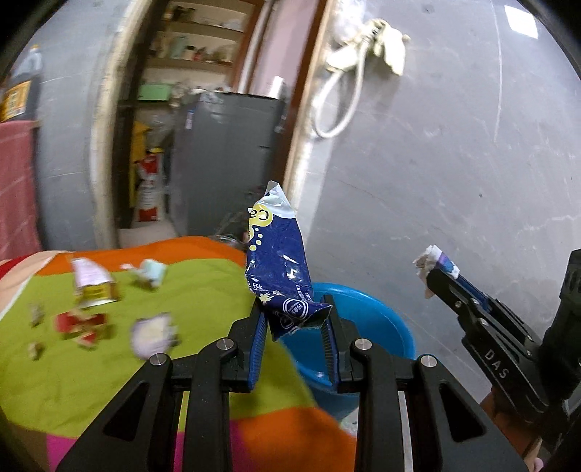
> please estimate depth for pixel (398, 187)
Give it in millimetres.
631 mm
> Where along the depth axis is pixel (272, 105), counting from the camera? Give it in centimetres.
98.6 cm
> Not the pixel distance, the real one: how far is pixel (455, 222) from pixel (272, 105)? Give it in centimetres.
99.4 cm
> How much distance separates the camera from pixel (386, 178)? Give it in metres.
0.659 m
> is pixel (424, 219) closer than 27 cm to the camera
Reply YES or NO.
NO
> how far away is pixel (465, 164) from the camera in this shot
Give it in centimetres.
43.6 cm
